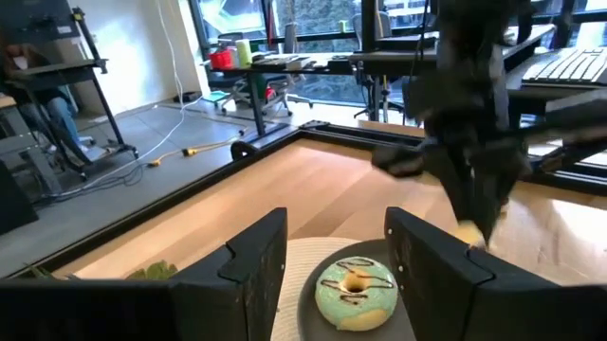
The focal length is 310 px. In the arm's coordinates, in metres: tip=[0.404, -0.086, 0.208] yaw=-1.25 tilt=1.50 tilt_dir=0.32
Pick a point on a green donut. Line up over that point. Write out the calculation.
Green donut: pixel (356, 290)
Where the gripper would land: below the image
Error right in the image ~ 0.032 m
Error up in the image ~ 0.144 m
Image right, in the arm's axes = (cos(yaw), sin(yaw)) = (cos(-1.25), sin(-1.25)) = (0.315, -0.949)
Image up, in the arm's axes = (-sin(yaw), cos(yaw)) = (0.949, 0.315)
Move = error right * image right + error up * image up = 0.032 * (0.315, -0.949) + 0.144 * (0.949, 0.315) = (0.147, 0.015) m
Goal = tip + move = (0.404, -0.086) + (0.147, 0.015) = (0.551, -0.071) m
Length of the move = sqrt(0.147**2 + 0.015**2) = 0.148 m
Lined up already (within 0.02 m)? 0.148 >= 0.02, so no
